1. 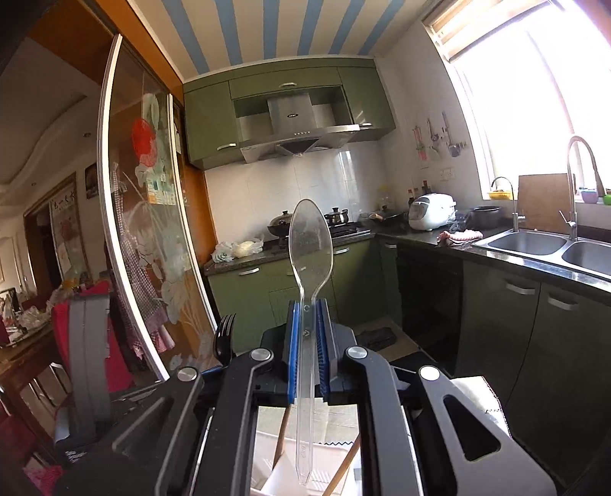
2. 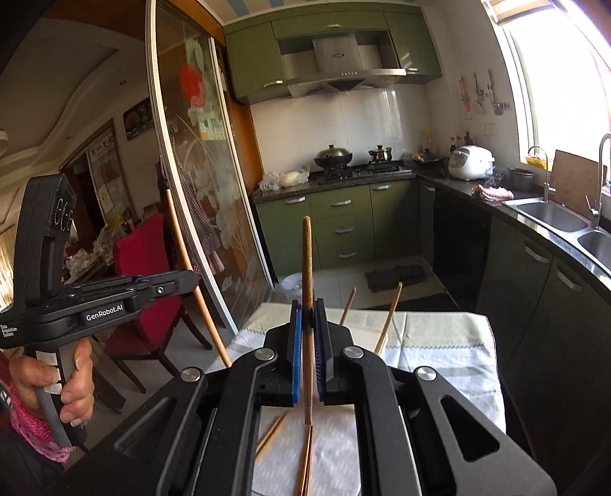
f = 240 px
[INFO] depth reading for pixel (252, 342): 52 centimetres.
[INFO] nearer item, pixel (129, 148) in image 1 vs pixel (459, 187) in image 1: Pixel (129, 148) in image 1.
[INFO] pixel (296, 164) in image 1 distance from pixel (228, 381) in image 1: 214 centimetres.
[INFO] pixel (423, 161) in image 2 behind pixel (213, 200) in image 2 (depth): 40 centimetres.
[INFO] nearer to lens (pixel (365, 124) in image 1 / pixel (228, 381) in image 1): Pixel (228, 381) in image 1.
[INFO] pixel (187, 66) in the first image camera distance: 123 centimetres.
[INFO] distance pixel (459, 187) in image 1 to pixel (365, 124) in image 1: 88 centimetres.
